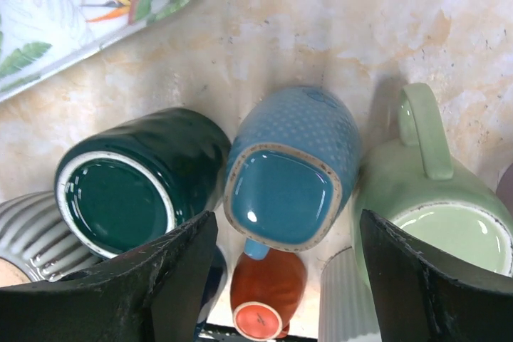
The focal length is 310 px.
Check whether the dark green mug at (139, 179) sits less than 40 millimetres away from the jaw tips.
Nope
Check whether the floral tray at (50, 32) sits less than 300 millimetres away from the jaw tips.
Yep
Check whether the light green mug at (420, 189) sits less than 200 millimetres away from the jaw tips.
Yep
Check whether the blue mug at (294, 154) sits less than 50 millimetres away from the jaw tips.
Yep
